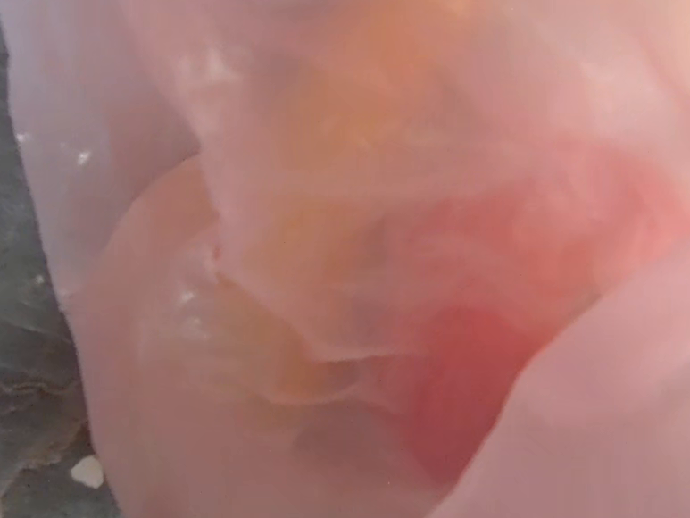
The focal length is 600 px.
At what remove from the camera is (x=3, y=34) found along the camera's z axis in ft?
0.421

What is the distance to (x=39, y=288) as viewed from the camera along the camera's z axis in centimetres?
13.0

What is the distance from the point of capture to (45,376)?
0.130 meters

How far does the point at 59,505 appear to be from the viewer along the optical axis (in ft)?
0.429

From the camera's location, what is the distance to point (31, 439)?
0.129m

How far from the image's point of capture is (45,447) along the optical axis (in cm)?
13.0

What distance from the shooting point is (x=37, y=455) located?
0.130 m

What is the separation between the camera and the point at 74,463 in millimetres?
132
